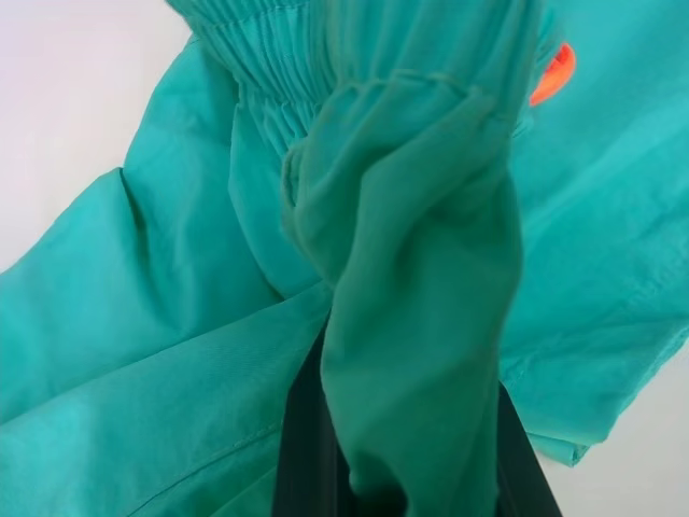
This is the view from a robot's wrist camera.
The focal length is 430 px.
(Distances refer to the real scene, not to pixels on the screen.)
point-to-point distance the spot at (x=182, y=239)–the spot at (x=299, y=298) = 4 centimetres
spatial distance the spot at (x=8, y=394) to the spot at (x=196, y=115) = 10 centimetres
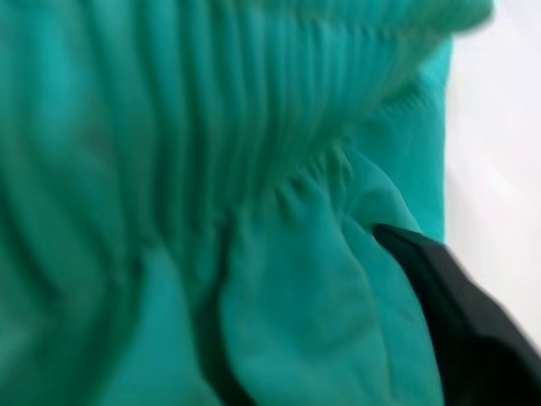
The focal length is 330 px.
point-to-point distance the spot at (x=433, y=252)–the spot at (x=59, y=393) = 9 centimetres
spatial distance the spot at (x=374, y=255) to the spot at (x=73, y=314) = 8 centimetres
